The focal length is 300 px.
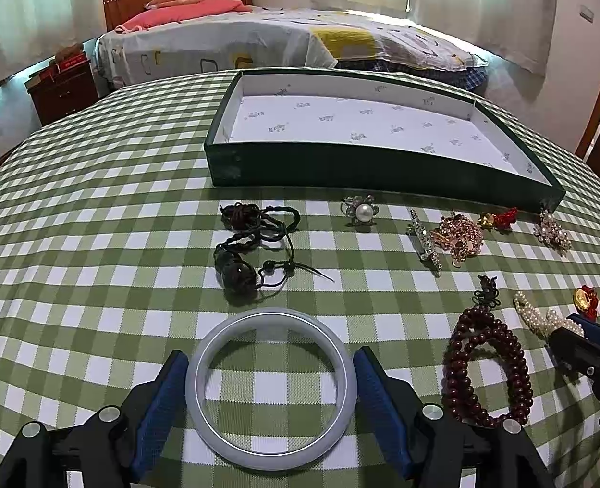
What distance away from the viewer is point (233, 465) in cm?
8.9

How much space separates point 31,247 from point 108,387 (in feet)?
0.485

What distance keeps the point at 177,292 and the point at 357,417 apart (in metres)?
0.107

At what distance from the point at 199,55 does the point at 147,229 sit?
2.901 ft

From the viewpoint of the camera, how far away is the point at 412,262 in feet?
0.549

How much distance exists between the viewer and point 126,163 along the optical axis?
0.231m

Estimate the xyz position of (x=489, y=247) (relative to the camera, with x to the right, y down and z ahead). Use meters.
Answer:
(0.139, -0.002, 0.183)

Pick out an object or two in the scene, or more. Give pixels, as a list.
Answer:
- pale bangle [271, 388]

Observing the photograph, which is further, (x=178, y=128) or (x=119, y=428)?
(x=178, y=128)

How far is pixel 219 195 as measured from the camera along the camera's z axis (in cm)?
19.7

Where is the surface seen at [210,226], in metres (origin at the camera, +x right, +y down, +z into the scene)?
(-0.055, -0.012, 0.177)

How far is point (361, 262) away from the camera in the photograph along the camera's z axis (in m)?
0.164

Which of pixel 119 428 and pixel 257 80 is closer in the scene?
pixel 119 428

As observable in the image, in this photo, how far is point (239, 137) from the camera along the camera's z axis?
0.255 meters

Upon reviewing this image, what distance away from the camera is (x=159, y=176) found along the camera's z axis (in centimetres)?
21.5

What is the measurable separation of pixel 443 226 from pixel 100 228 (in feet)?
0.788

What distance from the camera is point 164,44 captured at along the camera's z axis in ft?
2.871
